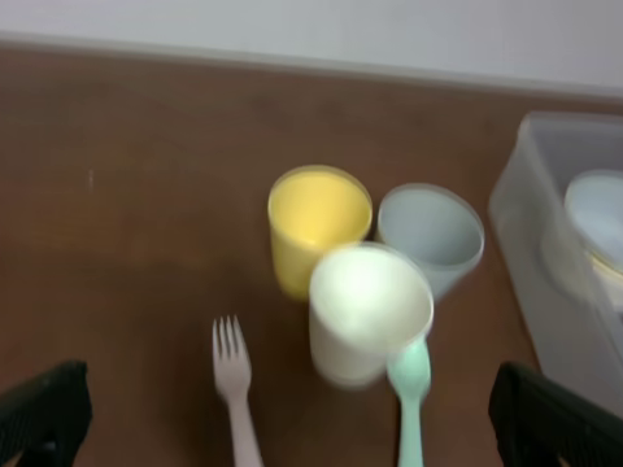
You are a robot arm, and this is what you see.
Give an estimate of the distance between the spot at pixel (576, 271) and the spot at pixel (244, 52). Answer in cm.
Answer:
47.0
depth from camera for the spot at pixel (244, 52)
Answer in cm.
Answer:
56.5
Does the spot at pixel (83, 389) appear closer to the camera than the spot at pixel (379, 300) in this picture?
Answer:
Yes.
How far is the spot at pixel (566, 357) from where the picture was taken in cm?
Answer:
30.0
For this image, determine the depth of the spot at pixel (245, 25). Answer in cm.
Answer:
53.5
which is deeper the spot at pixel (576, 271) or the spot at pixel (79, 282)
Answer:
spot at pixel (79, 282)
Give an estimate of the distance between the spot at pixel (379, 300) and the spot at pixel (79, 282). Answer in cm.
Answer:
24.1
distance from the spot at pixel (566, 357) to the spot at pixel (83, 389) in cm?
Answer:
31.2
